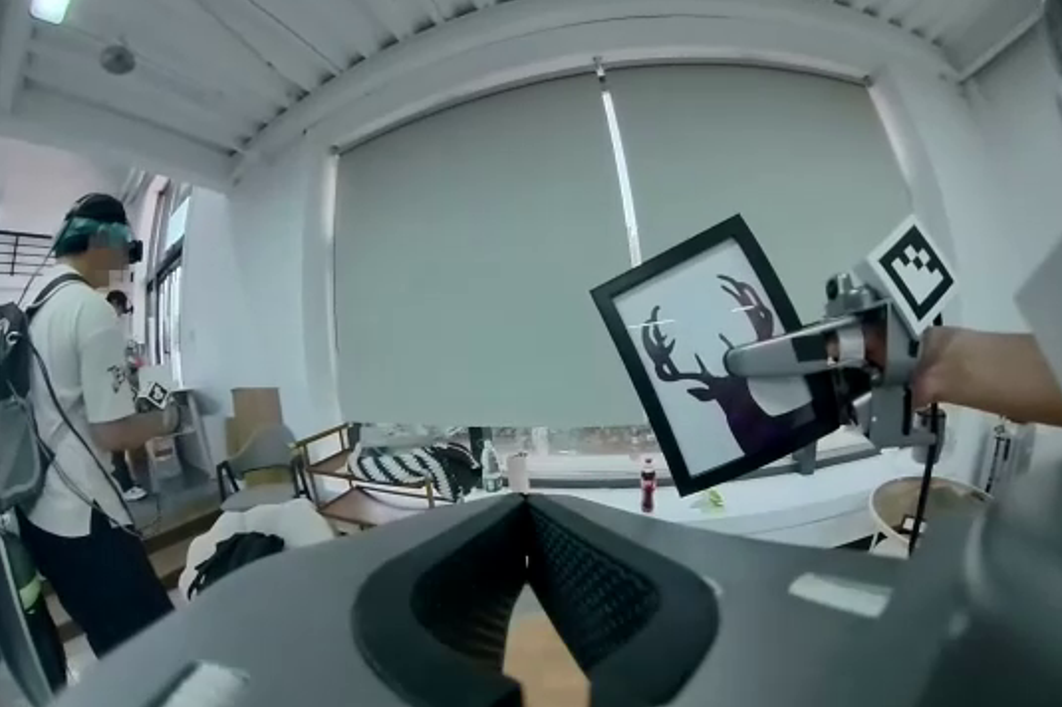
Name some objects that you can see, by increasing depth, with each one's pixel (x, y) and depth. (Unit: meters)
- black and white striped cloth: [451, 469], 1.149 m
- wooden frame chair: [360, 505], 1.245 m
- window roller blind: [475, 239], 1.416 m

